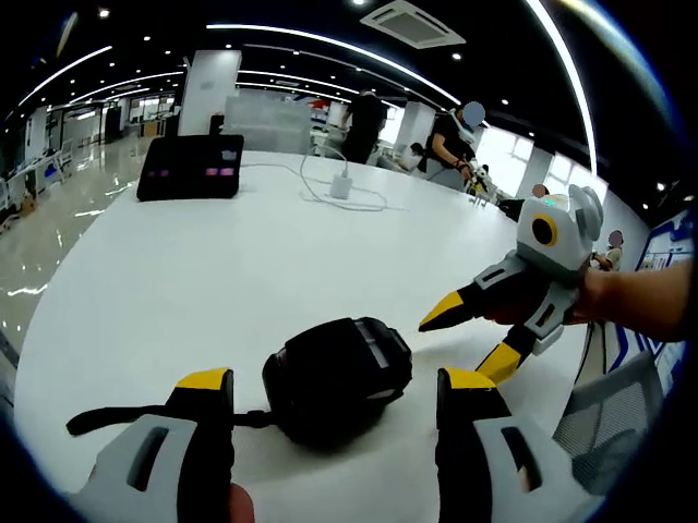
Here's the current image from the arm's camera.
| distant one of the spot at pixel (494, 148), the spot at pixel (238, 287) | the spot at pixel (494, 148) |
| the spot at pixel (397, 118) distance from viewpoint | 18 ft |
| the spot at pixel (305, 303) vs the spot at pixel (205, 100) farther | the spot at pixel (205, 100) |
